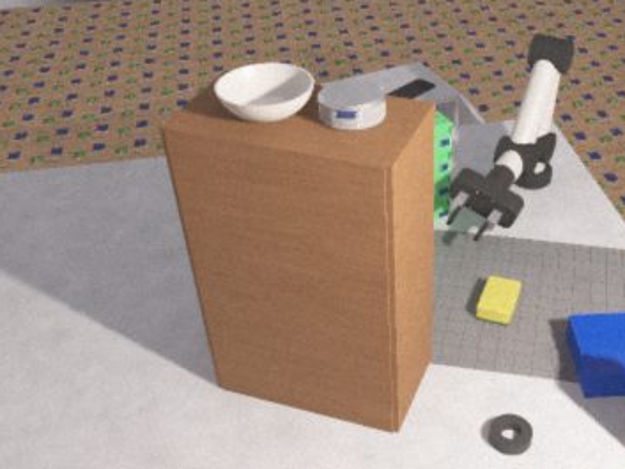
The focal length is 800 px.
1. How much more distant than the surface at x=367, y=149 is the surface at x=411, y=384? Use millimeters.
264 millimeters.
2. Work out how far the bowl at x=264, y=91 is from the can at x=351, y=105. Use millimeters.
155 millimeters.
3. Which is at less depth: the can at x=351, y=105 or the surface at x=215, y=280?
The can at x=351, y=105.
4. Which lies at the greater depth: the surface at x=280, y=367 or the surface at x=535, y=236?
The surface at x=535, y=236.
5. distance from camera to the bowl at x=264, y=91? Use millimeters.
1092 millimeters.
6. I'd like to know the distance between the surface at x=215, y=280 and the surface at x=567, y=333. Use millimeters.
605 millimeters.
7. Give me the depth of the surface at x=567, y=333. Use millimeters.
1329 millimeters.
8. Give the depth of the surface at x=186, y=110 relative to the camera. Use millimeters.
1080 millimeters.
